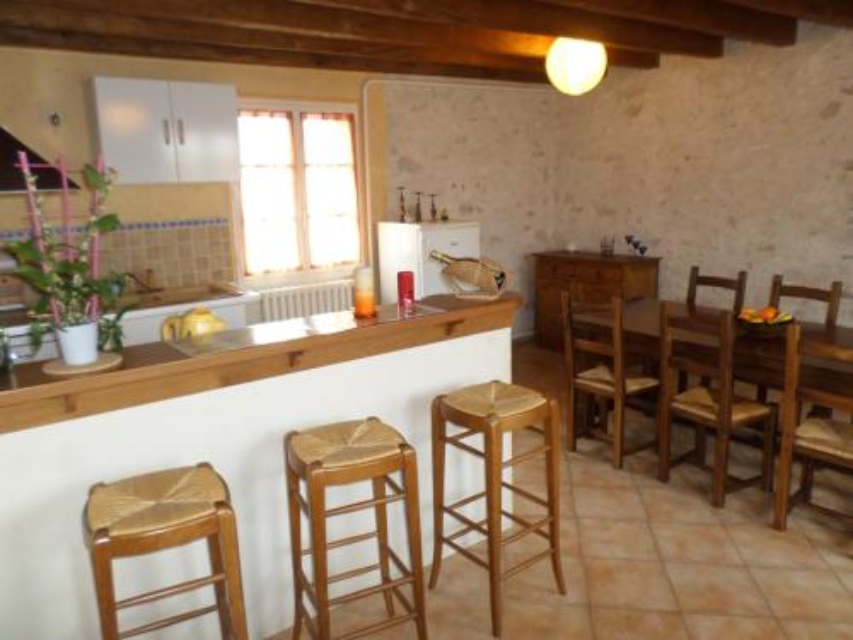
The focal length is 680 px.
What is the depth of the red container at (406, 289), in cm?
276.6
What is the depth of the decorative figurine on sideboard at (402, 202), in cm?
577.3
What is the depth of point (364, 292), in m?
2.61
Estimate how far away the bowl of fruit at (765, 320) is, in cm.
347.1
